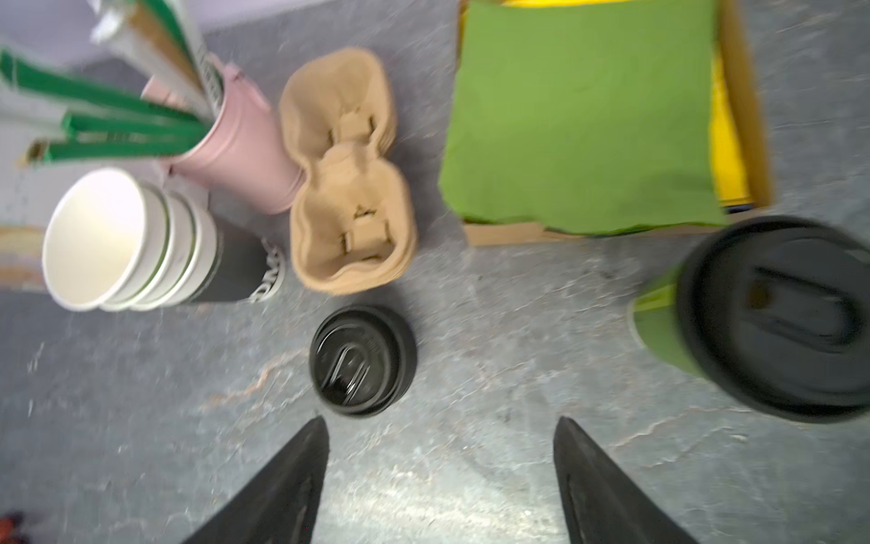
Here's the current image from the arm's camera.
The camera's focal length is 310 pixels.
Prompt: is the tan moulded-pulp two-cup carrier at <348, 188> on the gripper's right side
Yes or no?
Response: No.

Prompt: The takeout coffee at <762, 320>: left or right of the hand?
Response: Right.

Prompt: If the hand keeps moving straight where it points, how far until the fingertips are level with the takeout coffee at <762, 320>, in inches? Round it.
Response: 2 in.

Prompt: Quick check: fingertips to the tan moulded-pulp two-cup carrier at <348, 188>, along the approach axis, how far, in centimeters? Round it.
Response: 21 cm.

